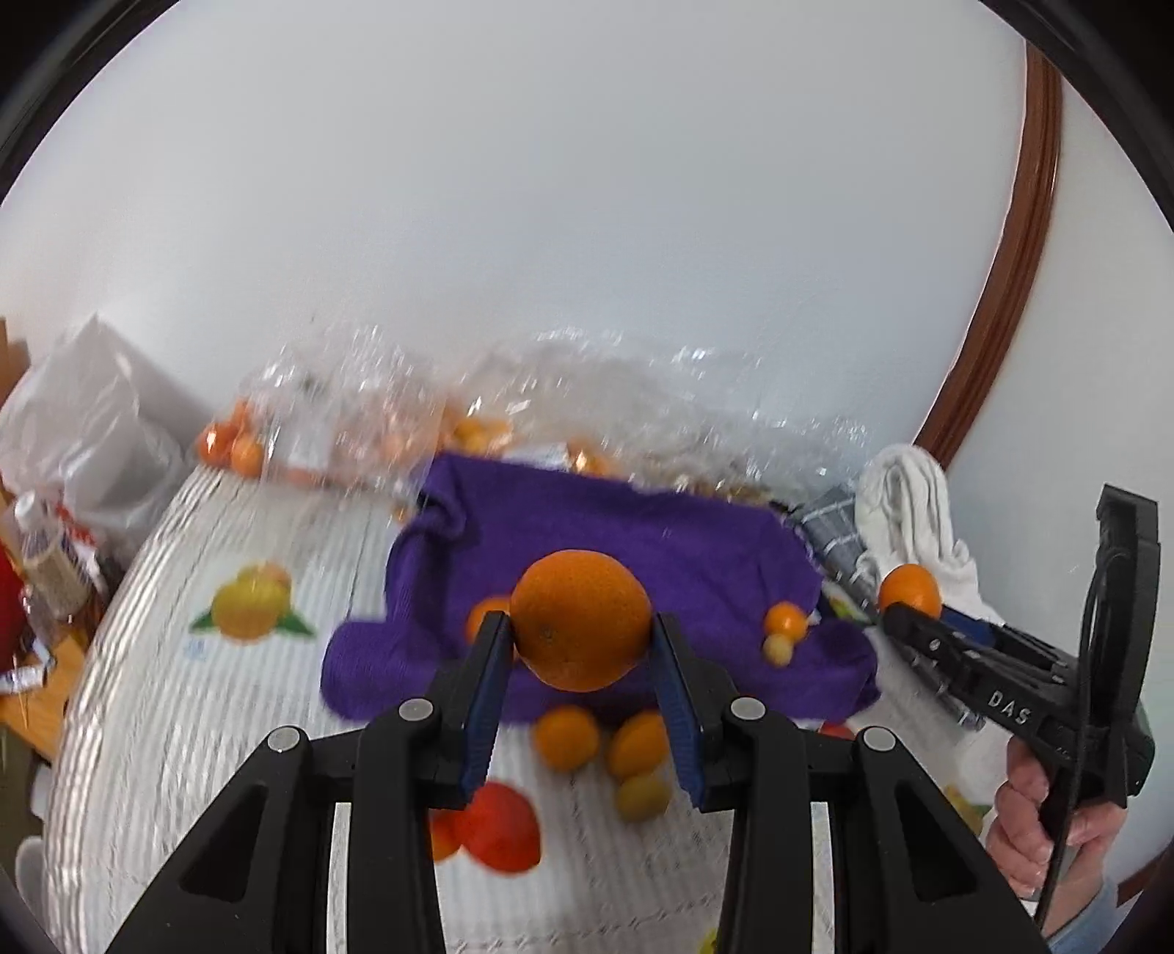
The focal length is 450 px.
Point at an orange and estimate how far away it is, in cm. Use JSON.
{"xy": [580, 614], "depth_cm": 11.0}
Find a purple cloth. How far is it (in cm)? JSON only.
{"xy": [715, 564], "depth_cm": 38.0}
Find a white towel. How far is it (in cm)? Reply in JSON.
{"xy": [902, 498], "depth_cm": 41.0}
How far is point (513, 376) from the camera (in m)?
0.391
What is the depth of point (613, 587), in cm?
11.4
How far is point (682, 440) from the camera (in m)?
0.429
